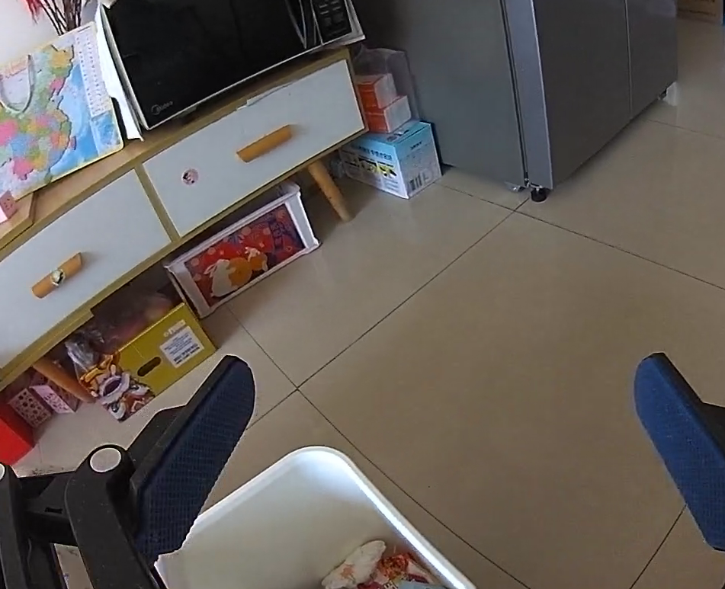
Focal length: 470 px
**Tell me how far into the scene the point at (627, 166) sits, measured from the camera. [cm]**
About 97.9 cm.

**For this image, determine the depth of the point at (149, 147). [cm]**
About 77.7 cm.

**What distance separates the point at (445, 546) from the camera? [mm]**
About 538 mm.

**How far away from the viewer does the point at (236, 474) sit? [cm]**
About 70.8 cm.

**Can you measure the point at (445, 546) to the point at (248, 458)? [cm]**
About 34.6 cm.

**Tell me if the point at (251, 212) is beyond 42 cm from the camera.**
Yes.

